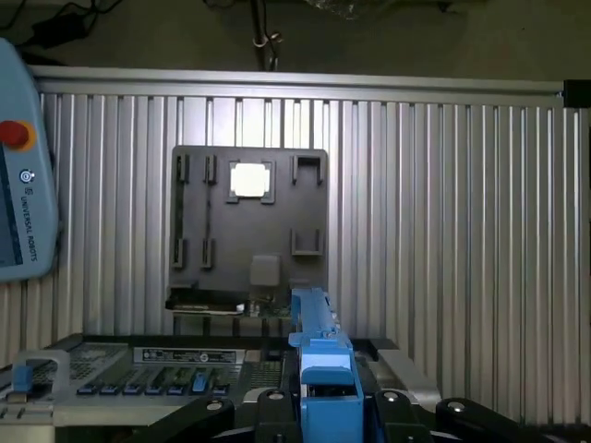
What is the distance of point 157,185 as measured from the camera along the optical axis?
0.48 metres

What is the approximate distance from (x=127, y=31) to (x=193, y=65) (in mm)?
271

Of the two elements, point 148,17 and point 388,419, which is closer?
point 388,419

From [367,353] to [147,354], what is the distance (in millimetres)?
280

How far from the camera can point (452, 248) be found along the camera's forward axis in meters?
0.50

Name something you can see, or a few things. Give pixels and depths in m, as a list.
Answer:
- pendant (18, 184): 0.439 m
- disk (319, 346): 0.116 m

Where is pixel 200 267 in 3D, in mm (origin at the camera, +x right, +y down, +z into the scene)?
(-117, 52, 454)

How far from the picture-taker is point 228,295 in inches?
17.01

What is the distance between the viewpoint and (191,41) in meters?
1.34

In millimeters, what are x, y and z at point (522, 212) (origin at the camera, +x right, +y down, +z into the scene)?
(319, -18, 506)

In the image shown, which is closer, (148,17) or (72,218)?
(72,218)

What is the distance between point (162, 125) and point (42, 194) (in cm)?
16.8

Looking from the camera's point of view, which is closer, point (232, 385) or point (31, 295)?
point (232, 385)

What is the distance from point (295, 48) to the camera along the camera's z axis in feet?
4.44

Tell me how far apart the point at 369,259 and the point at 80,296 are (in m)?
0.39

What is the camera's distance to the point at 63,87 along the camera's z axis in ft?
1.57

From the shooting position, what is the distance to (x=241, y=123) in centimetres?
48.9

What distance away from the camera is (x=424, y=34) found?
1.38 meters
